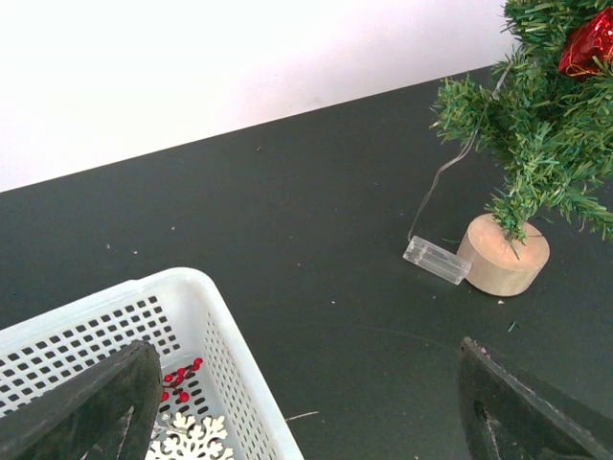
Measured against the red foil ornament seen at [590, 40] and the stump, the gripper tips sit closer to the red foil ornament.
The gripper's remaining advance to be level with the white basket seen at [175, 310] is 8.5 inches.
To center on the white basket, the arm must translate left.
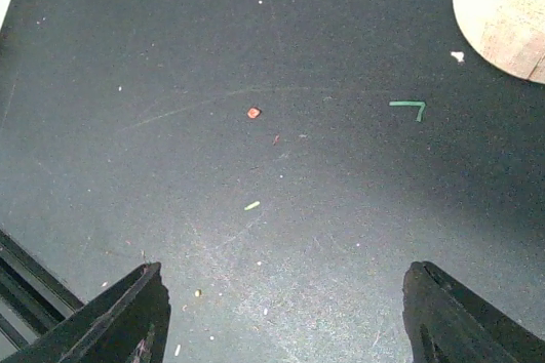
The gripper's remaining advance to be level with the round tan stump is 2.7 inches.
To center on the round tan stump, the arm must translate right.
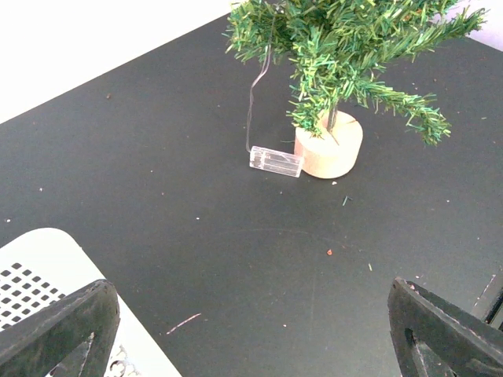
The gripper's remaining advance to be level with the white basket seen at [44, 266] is 6.9 inches.
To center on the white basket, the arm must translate left.
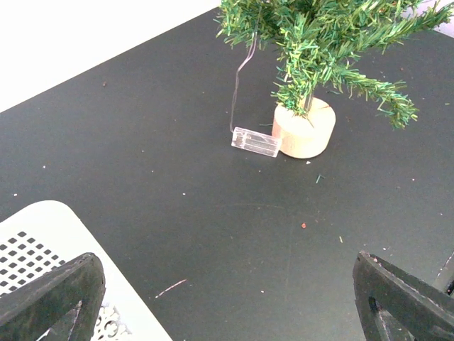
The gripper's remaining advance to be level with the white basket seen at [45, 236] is 6.9 inches.
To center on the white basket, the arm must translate left.
